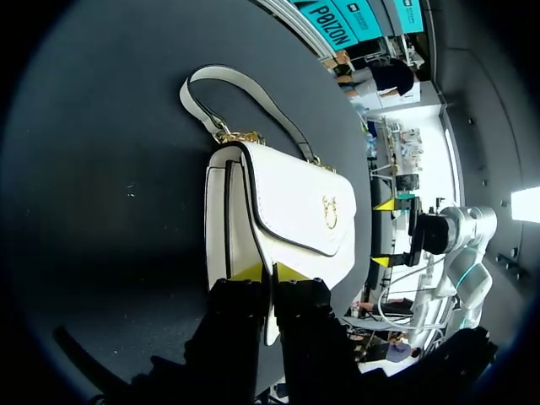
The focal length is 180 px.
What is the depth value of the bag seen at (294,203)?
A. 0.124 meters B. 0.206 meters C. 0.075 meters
A. 0.124 meters
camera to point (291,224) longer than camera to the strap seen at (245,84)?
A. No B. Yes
A. No
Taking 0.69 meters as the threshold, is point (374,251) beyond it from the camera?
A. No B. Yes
B. Yes
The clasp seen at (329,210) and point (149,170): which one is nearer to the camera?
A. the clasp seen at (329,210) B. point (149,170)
B. point (149,170)
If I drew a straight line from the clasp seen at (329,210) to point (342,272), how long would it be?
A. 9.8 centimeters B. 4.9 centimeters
A. 9.8 centimeters
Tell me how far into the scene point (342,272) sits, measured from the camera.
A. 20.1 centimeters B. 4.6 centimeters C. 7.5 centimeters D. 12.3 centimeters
A. 20.1 centimeters
